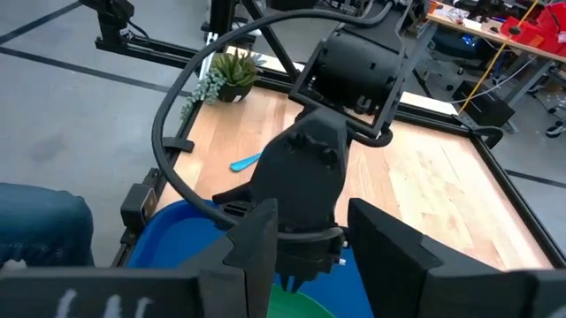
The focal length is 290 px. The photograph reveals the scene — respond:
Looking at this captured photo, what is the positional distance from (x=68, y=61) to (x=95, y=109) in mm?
618

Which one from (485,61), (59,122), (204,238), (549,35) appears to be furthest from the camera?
(485,61)

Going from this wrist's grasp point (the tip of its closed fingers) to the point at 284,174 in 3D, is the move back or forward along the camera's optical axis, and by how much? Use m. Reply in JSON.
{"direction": "forward", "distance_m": 0.086}

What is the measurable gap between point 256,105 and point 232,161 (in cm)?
19.7

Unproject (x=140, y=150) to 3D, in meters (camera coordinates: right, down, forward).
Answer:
(-0.815, -0.056, 1.610)

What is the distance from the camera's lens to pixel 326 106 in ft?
0.80

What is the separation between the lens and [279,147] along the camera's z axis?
0.19m

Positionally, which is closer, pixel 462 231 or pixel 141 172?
pixel 462 231

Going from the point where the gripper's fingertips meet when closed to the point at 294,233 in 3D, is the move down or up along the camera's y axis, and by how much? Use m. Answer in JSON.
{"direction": "down", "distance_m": 0.039}

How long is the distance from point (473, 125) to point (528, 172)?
7.210 ft

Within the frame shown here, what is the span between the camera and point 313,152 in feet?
0.61

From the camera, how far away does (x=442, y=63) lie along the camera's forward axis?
11.200ft

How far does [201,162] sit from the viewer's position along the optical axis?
1.655ft

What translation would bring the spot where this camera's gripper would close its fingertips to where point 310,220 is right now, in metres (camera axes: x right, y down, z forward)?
(0.008, 0.023, 0.090)

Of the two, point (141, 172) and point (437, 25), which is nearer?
point (141, 172)

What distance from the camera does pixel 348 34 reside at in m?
0.25

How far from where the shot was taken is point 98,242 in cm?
119.8

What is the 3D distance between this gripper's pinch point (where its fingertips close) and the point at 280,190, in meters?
0.09

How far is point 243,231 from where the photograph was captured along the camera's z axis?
0.08m

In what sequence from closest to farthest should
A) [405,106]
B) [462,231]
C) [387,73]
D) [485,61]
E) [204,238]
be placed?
[387,73]
[204,238]
[462,231]
[405,106]
[485,61]

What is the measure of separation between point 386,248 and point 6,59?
8.885 ft

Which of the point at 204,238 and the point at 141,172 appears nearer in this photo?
the point at 204,238

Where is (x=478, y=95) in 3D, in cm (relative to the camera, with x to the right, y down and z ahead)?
(198.8, -66.2, 289.4)

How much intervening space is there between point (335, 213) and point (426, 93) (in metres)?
3.00

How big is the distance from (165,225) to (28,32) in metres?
2.77

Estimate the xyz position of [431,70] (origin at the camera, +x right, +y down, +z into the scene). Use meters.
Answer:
(1.692, -1.041, 3.271)

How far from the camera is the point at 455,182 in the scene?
0.64 m
